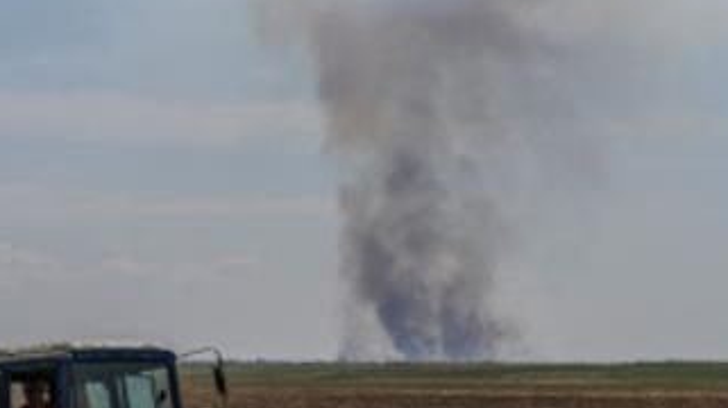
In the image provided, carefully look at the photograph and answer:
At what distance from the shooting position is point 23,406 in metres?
18.4

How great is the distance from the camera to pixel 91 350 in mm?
18262

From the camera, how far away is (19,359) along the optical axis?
724 inches

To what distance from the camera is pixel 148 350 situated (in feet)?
60.9

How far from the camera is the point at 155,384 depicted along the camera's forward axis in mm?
18702

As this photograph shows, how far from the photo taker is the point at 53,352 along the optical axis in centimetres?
1830
